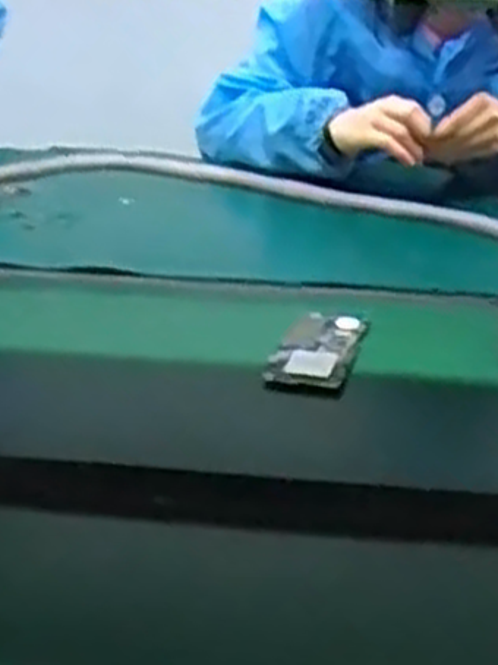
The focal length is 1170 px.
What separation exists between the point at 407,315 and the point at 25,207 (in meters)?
0.489

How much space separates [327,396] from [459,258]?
20.83 inches

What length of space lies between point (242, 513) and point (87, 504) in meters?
0.114

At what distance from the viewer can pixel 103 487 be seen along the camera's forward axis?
871 mm

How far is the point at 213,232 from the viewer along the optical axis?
141.1cm

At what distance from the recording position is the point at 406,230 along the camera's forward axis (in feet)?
4.693

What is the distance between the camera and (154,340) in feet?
3.815

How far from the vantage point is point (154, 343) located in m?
1.163

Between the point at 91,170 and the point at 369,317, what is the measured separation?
44.4 centimetres

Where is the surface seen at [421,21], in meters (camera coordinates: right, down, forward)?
(0.193, -0.344, 1.331)

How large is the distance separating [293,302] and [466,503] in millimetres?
323

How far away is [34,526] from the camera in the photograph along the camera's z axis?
2.794 feet

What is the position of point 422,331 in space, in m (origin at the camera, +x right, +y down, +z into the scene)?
(0.151, -0.001, 1.014)

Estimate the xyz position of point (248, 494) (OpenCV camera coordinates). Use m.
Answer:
(-0.001, 0.119, 0.855)

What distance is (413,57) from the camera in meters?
1.359

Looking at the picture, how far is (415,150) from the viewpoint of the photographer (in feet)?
4.024

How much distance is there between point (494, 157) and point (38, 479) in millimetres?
656

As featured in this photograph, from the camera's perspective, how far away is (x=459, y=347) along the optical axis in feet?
3.212
